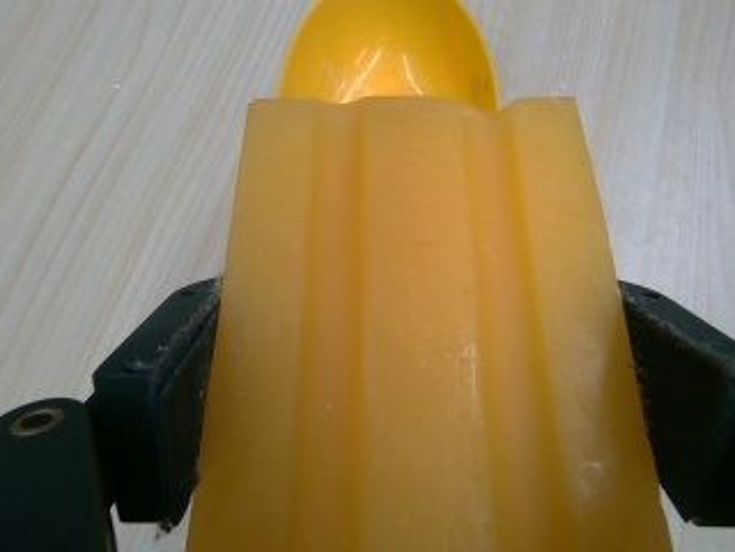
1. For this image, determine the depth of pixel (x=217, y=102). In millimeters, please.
247
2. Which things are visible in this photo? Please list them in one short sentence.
A grooved orange block, a rounded glossy yellow object, two dark gripper jaws and a pale wood-grain surface are visible.
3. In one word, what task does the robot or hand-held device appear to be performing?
Grasping
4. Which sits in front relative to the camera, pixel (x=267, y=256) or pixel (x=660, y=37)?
pixel (x=267, y=256)
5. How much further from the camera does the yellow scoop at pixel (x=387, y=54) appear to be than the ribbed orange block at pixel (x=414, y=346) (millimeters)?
151
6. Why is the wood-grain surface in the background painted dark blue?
The wood-grain surface is not dark blue; it is a pale, whitish beige.
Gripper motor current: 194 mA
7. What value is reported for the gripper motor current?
194 mA
